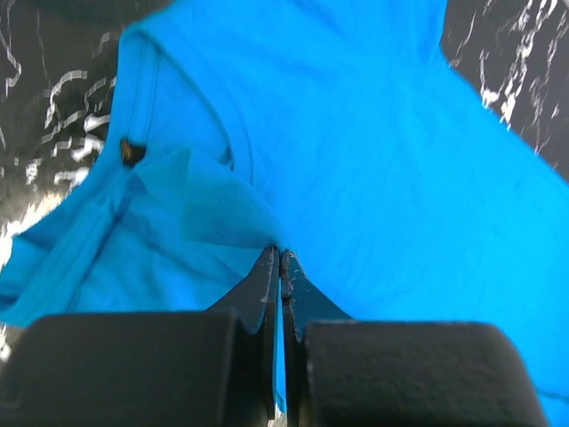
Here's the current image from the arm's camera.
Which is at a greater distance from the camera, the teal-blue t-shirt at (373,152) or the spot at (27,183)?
teal-blue t-shirt at (373,152)
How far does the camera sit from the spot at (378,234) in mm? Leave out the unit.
297
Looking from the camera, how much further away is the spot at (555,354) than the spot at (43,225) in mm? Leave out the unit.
202
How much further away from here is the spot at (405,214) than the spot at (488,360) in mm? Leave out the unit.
279
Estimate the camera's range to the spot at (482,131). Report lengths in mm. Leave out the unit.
351
